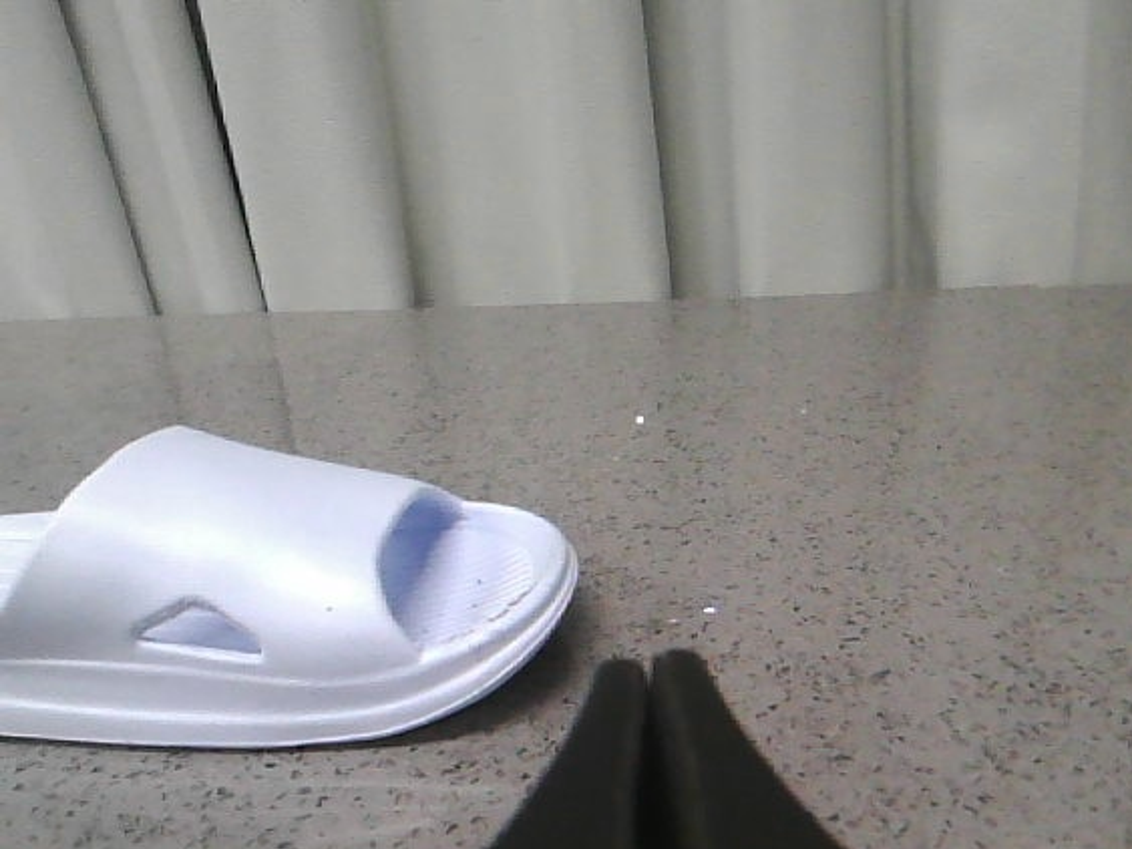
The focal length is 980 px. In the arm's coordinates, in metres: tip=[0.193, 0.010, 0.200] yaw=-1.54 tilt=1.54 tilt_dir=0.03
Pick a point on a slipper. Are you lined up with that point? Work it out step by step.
Slipper: pixel (222, 594)
Spot straight below the gripper: below the image
Offset right in the image: about -0.105 m
Offset up in the image: about 0.115 m
Image right, in the arm's axes = (cos(yaw), sin(yaw)) = (cos(-1.54), sin(-1.54)) = (0.031, -1.000)
Image up, in the arm's axes = (-sin(yaw), cos(yaw)) = (1.000, 0.031)
Move = offset right * image right + offset up * image up = -0.105 * (0.031, -1.000) + 0.115 * (1.000, 0.031) = (0.112, 0.109) m
Goal = tip + move = (0.193, 0.010) + (0.112, 0.109) = (0.305, 0.119) m
Length of the move = sqrt(0.112^2 + 0.109^2) = 0.156 m
Lined up (within 0.02 m)? 0.156 >= 0.02, so no
